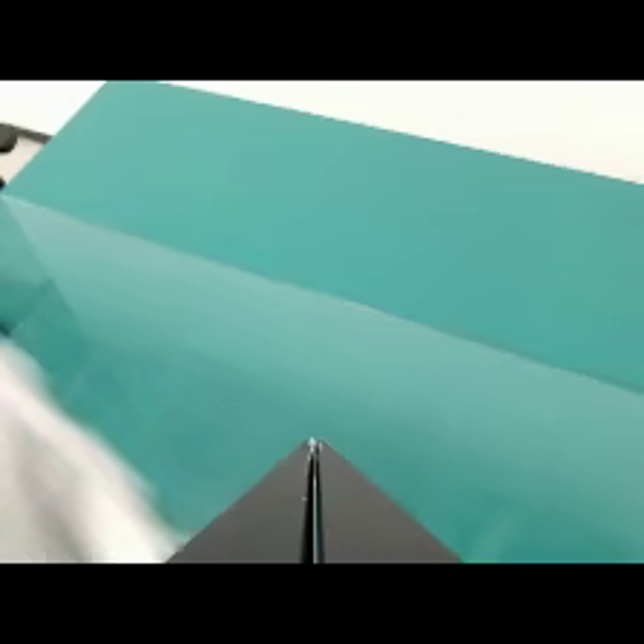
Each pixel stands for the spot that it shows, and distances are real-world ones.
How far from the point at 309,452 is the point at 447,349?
583mm

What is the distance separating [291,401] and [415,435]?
0.133m

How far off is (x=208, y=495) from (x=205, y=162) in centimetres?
43.7

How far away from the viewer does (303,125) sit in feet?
2.829

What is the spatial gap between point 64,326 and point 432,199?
1.506ft

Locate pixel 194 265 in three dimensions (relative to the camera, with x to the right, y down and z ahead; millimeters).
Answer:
(-100, -108, 771)

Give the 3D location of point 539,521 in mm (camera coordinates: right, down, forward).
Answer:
(239, 151, 607)

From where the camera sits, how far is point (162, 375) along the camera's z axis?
72.9cm

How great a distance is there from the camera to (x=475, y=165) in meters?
0.797

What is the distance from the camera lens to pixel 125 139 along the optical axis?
0.886 m

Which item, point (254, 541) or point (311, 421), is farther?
point (311, 421)

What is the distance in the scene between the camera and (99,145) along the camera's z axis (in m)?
0.886

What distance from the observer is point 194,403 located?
0.707m

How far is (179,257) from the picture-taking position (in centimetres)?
77.5

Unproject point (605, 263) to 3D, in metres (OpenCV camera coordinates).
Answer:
(0.345, -0.101, 0.701)

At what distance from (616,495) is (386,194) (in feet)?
1.349

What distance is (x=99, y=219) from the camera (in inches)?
32.07

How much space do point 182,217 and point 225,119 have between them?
17.6cm

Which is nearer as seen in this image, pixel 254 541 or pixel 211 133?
pixel 254 541

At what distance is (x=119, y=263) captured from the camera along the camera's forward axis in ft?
2.669
